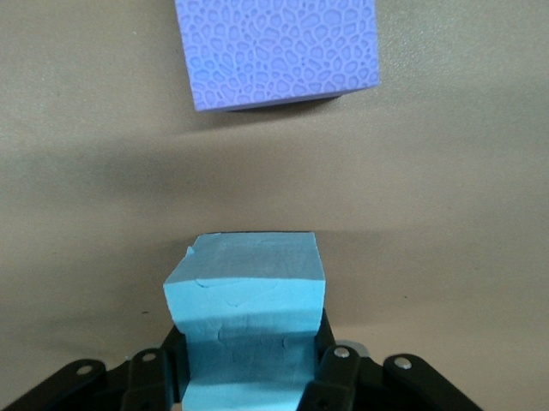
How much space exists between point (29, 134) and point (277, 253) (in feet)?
0.428

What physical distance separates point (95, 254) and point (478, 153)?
20.2 centimetres

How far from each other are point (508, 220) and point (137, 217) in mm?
192

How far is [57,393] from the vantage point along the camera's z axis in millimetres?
96

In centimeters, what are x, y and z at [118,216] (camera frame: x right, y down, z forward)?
(-8.0, 0.5, 16.8)

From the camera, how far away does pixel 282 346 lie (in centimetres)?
13.0

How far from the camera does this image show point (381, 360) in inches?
7.71

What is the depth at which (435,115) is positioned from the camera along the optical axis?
6.16 inches

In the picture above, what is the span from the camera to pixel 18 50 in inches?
5.75

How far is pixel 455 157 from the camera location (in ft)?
0.532

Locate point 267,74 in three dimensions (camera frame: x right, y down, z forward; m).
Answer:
(-0.003, -0.037, 0.093)

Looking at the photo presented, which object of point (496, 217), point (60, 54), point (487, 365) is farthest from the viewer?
point (487, 365)

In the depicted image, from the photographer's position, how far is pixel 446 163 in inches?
6.41

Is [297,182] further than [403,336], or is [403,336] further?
[403,336]

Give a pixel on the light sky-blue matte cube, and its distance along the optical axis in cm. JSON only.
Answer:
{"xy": [247, 318], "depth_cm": 12.6}

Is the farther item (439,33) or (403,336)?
(403,336)

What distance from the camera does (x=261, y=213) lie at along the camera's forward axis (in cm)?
16.9

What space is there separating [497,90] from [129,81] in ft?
0.558
